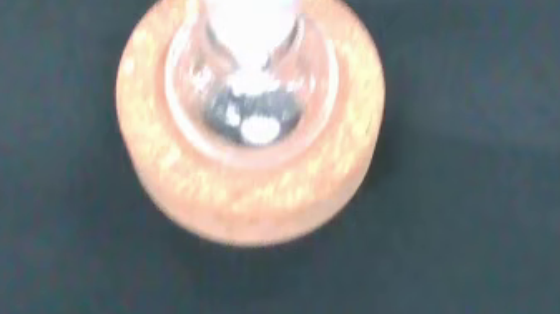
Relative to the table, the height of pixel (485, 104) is 0 centimetres.
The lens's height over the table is 30 centimetres.
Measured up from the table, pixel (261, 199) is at 3 centimetres.
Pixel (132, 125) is 3 centimetres above the table.
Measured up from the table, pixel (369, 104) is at 3 centimetres.
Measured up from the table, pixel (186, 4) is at 3 centimetres.
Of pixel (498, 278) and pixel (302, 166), pixel (498, 278) is lower.
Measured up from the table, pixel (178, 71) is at 4 centimetres.
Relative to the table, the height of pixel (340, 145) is 3 centimetres.
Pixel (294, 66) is 5 centimetres above the table.
